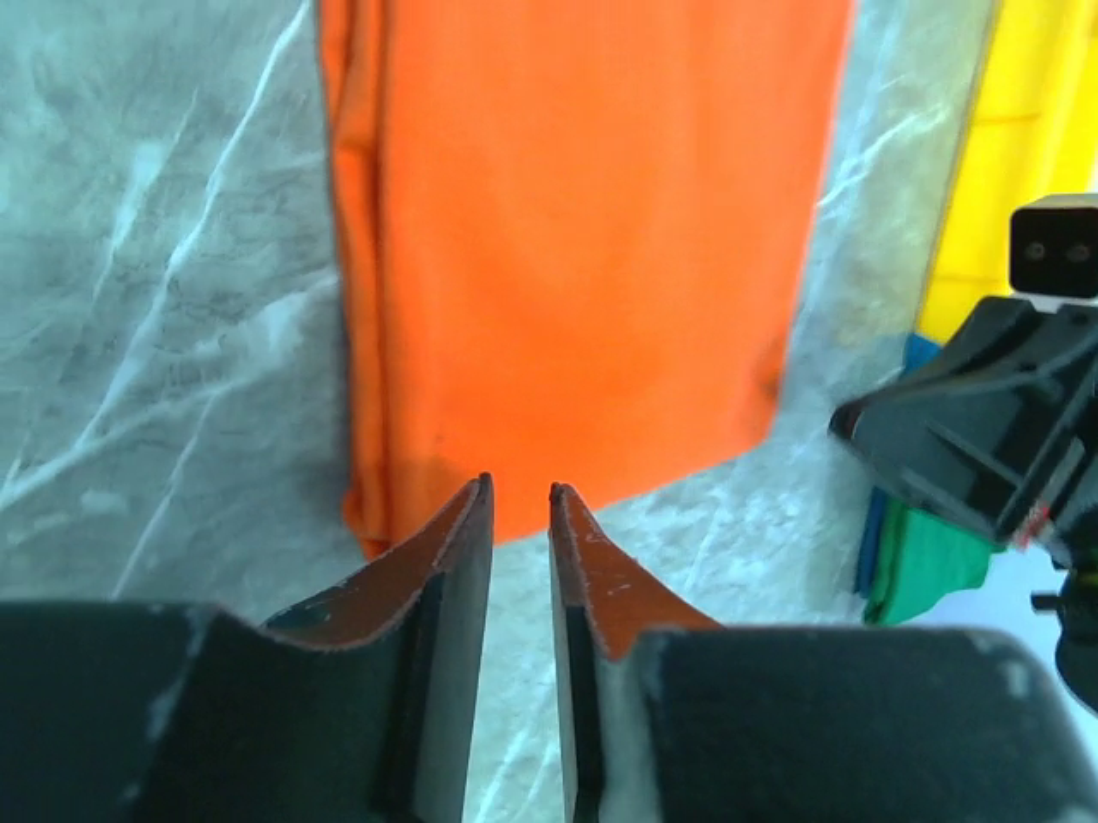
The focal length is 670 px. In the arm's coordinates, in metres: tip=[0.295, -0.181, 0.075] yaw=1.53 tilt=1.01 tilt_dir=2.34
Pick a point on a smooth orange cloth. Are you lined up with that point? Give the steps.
Smooth orange cloth: at (577, 180)
Spot straight below the gripper: (399, 455)
Offset right in the image ≈ 0.069 m
Offset up in the image ≈ 0.076 m
Image right, in the arm's axes = (cos(yaw), sin(yaw)) = (cos(1.53), sin(1.53)) = (0.041, 0.999)
Image up, in the arm's axes = (-sin(yaw), cos(yaw)) = (-0.999, 0.041)
Move = offset right · image right + offset up · image up = 0.069 · (0.041, 0.999) + 0.076 · (-0.999, 0.041) = (-0.073, 0.072) m
Target = tip + move = (0.295, -0.181) + (-0.073, 0.072) = (0.222, -0.109) m
Distance to move = √((-0.073)² + 0.072²) = 0.103 m
Lined up (within 0.02 m)? 0.103 ≥ 0.02, so no
